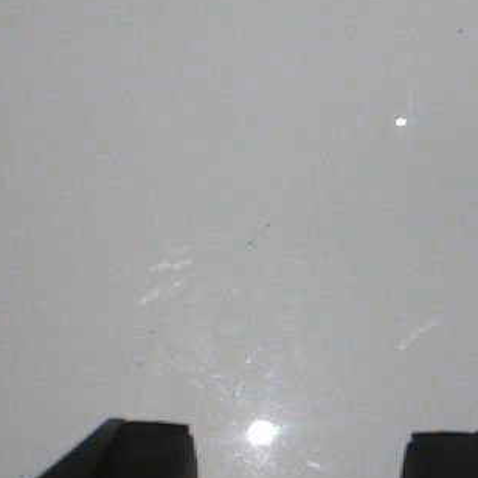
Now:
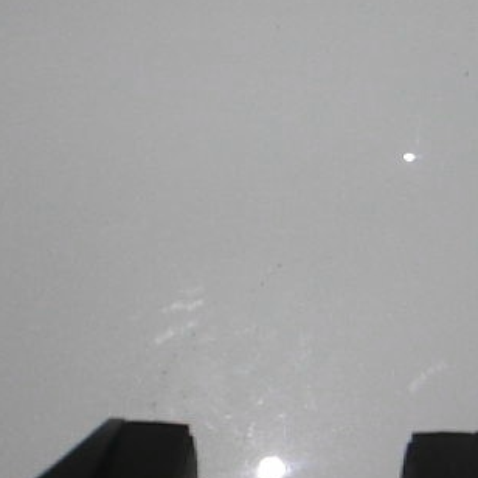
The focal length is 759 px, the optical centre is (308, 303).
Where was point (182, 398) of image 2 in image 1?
[169, 357]
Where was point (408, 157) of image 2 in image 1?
[400, 122]
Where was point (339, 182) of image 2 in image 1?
[329, 143]
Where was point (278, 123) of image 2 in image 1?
[268, 84]
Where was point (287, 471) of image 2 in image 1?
[277, 431]
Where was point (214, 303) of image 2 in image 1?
[202, 264]
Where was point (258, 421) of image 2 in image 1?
[246, 381]
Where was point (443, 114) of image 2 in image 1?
[435, 75]
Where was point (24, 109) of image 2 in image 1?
[7, 68]
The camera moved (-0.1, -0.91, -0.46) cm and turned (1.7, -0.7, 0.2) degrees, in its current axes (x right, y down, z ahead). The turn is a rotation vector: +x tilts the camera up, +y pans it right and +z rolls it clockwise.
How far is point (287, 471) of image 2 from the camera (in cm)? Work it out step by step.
Same point in image 1: (277, 431)
Lens distortion: small
Corrected for the turn = (277, 431) rotated by (-1.7, 0.7, -0.2) degrees = (287, 454)
Parallax in y = 454 - 471 = -17 px
Pixels from centre = 454 - 303 = 151 px
Depth = (focal length * move down - pixels from centre * move ahead) / parallax = (759 * (-0.91) - 151 * (-0.46)) / (-17) = (-690.69 - (-69.46)) / (-17) = -621.23 / (-17) = 36.5 cm
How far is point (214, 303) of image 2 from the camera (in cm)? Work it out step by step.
Same point in image 1: (202, 264)
Lens distortion: small
Corrected for the turn = (202, 264) rotated by (-1.7, 0.7, -0.2) degrees = (211, 287)
Parallax in y = 287 - 303 = -16 px
Pixels from centre = 287 - 303 = -16 px
Depth = (focal length * move down - pixels from centre * move ahead) / parallax = (759 * (-0.91) - (-16) * (-0.46)) / (-16) = (-690.69 - 7.36) / (-16) = -698.05 / (-16) = 43.6 cm
